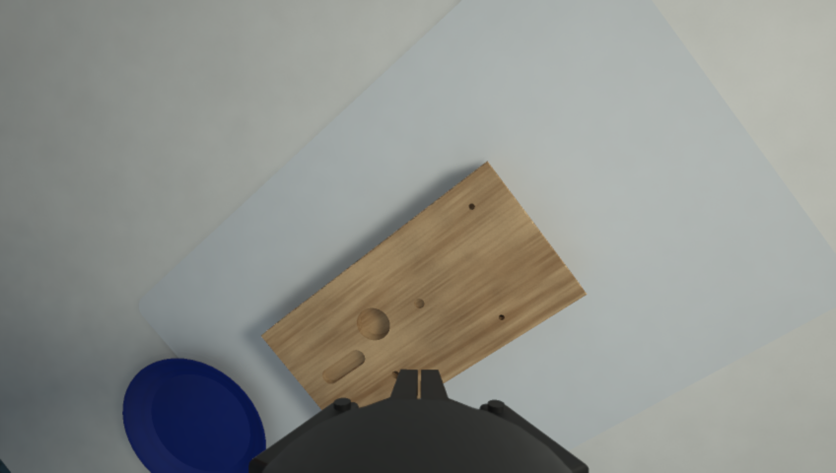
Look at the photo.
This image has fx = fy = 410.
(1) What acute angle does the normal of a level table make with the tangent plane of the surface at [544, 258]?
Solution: 90 degrees
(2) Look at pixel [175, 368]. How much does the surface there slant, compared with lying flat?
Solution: 27 degrees
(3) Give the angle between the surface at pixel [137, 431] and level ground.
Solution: 27 degrees
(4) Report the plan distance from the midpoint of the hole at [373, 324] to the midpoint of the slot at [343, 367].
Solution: 4 cm
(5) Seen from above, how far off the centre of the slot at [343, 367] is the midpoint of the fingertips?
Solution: 11 cm
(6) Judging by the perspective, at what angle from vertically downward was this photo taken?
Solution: 15 degrees
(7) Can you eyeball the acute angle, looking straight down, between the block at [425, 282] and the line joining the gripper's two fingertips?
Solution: 39 degrees
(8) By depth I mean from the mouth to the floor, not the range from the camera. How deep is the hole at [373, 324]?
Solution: 1 cm
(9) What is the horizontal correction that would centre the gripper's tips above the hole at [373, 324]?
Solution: 7 cm
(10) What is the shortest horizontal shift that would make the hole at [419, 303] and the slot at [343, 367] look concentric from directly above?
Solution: 8 cm
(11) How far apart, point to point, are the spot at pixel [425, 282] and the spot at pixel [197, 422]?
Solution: 26 cm
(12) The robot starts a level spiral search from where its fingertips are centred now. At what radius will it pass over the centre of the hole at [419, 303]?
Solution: 3 cm
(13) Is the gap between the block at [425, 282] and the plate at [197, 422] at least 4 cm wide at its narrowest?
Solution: yes
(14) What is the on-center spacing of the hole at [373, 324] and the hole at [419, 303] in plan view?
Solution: 4 cm
